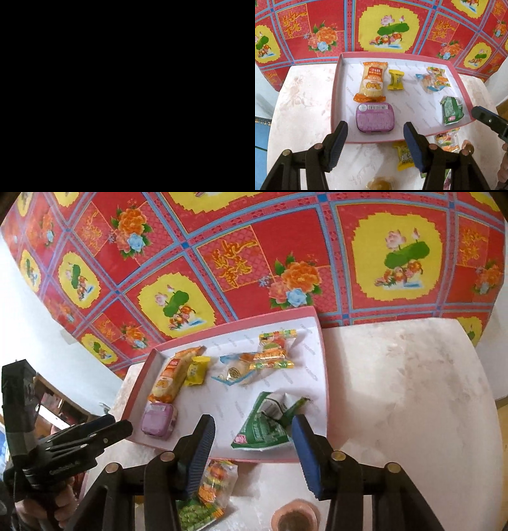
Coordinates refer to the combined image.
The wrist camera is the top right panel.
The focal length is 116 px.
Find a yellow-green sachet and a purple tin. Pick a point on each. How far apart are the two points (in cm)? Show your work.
Yellow-green sachet: pixel (404, 155), depth: about 14.4 cm
Purple tin: pixel (375, 116), depth: about 17.1 cm
Gap in the image plane: about 6.7 cm
Depth gap = 17.1 - 14.4 = 2.7 cm
Total distance = sqrt(gap in the image plane^2 + depth gap^2) = sqrt(6.7^2 + 2.7^2) = 7.2 cm
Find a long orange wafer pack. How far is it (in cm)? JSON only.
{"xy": [372, 81], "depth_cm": 19.8}
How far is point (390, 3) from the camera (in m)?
0.148
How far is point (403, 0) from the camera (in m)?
0.141
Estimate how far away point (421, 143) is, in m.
0.079
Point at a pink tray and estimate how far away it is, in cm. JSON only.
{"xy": [461, 86], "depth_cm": 22.6}
